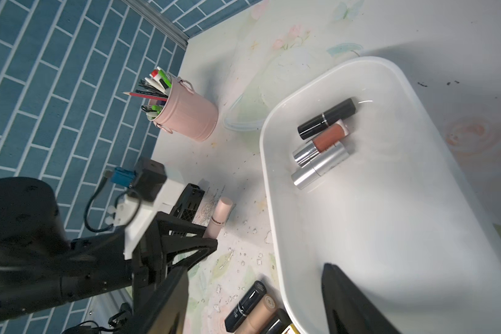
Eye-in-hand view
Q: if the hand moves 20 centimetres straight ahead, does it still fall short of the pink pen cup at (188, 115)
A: yes
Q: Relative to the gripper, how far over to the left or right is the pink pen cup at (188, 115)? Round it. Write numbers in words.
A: thirteen centimetres to the left
